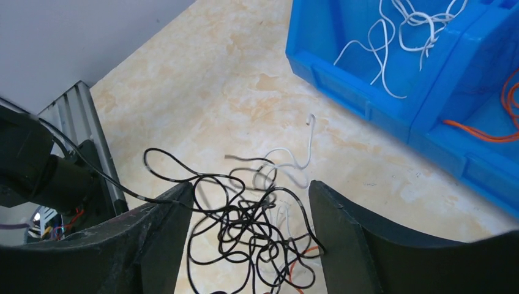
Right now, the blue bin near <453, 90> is 14.1cm from the gripper tips.
